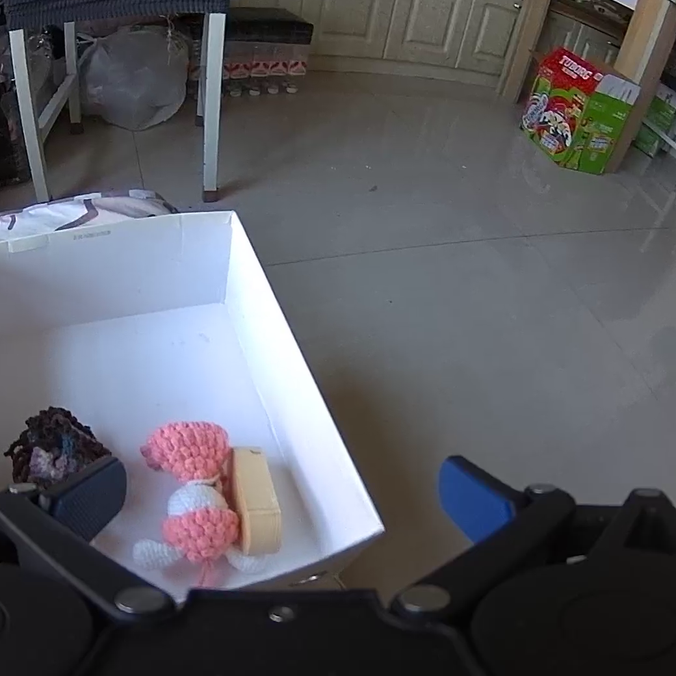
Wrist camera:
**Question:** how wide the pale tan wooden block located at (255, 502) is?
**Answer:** The width across the pale tan wooden block located at (255, 502) works out to 0.031 metres.

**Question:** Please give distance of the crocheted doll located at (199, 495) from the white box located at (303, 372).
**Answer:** The distance separating the crocheted doll located at (199, 495) and the white box located at (303, 372) is roughly 0.115 metres.

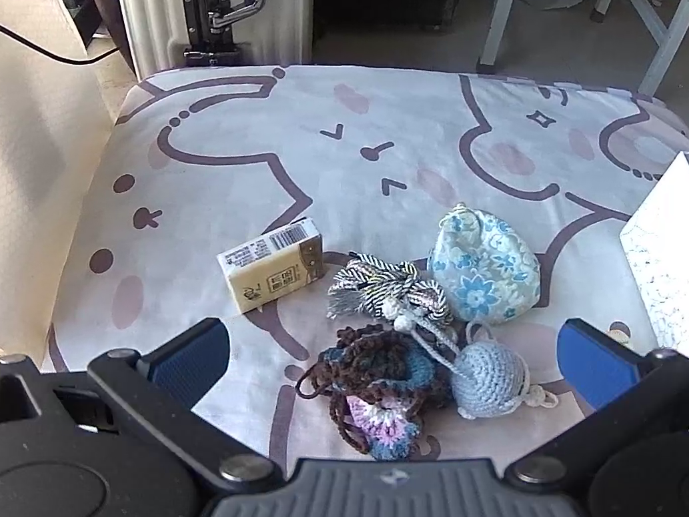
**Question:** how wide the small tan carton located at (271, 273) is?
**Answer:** The width across the small tan carton located at (271, 273) works out to 0.076 metres.

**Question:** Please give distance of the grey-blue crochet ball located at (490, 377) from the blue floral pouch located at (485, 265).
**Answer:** The distance separating the grey-blue crochet ball located at (490, 377) and the blue floral pouch located at (485, 265) is roughly 0.105 metres.

